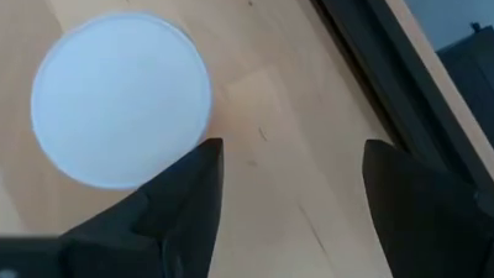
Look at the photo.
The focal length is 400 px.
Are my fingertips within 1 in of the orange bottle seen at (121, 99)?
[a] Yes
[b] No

b

